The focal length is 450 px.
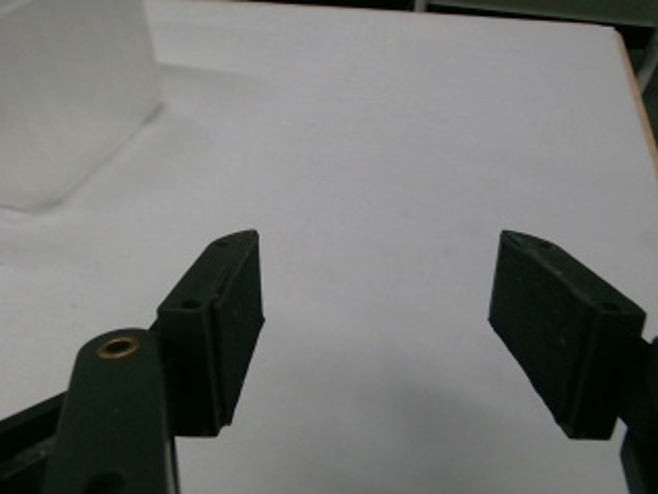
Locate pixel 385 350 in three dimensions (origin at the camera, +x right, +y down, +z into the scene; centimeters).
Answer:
(2.2, 4.1, 17.6)

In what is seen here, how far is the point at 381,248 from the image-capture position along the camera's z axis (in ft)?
0.698

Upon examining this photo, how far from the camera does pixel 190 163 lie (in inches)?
10.43

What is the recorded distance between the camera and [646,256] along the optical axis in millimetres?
200

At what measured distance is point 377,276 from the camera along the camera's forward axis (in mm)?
201

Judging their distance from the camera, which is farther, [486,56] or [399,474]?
[486,56]

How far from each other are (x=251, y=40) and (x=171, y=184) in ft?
0.621

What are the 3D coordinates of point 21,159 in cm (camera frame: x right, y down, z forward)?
(-14.8, -4.2, 21.7)

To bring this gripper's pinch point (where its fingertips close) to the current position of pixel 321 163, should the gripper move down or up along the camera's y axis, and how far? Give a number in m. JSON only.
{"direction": "up", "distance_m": 0.054}

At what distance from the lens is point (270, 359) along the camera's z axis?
17.7 cm

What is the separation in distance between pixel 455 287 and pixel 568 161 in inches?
4.60

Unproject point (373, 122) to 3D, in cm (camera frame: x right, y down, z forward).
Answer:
(2.8, -7.9, 28.5)

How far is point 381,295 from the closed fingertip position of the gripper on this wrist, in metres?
0.084

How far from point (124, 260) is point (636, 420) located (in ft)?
0.685

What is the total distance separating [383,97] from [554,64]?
0.442 ft

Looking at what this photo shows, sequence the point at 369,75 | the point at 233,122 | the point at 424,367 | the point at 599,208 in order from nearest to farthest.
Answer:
the point at 424,367, the point at 599,208, the point at 233,122, the point at 369,75

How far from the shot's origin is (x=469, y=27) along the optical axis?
37.5cm

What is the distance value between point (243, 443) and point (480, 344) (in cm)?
9.6

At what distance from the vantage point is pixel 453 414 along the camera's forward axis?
0.158 metres

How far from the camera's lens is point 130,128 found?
0.926 feet

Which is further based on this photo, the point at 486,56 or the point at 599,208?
the point at 486,56

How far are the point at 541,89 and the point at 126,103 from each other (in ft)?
0.890

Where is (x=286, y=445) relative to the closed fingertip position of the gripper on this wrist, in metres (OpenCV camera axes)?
(-0.026, 0.062, 0.042)

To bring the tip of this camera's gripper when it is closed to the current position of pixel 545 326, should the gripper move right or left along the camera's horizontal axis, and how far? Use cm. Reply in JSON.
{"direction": "right", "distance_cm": 2.9}

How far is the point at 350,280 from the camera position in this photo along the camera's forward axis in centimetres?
20.1

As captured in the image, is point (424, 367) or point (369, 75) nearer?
point (424, 367)

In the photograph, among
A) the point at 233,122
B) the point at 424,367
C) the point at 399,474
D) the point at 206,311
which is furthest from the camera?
the point at 233,122
